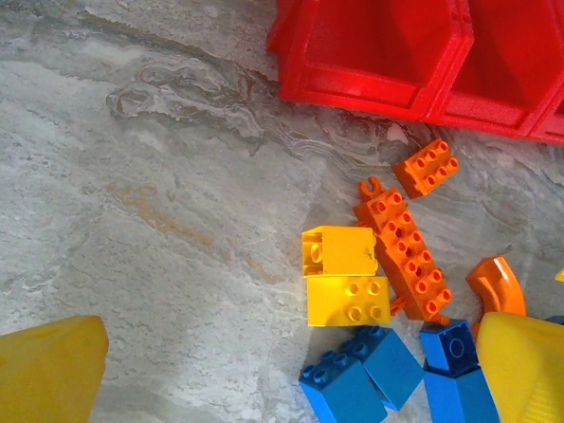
**Question:** If the gripper wants to steer clear of the orange brick at column 420, row 174, which way should it move laterally?
**Answer:** Left

**Question:** Relative to the yellow brick at column 334, row 251, is the gripper on the left side? True or false?
**Answer:** True

**Question:** Can you tell me which way the gripper should slide sideways to avoid the blue brick at column 389, row 361?
**Answer:** Left

**Question:** In the camera frame, which vertical direction should the end effector take to move away from the blue brick at column 389, row 361: up or down?
**Answer:** Up

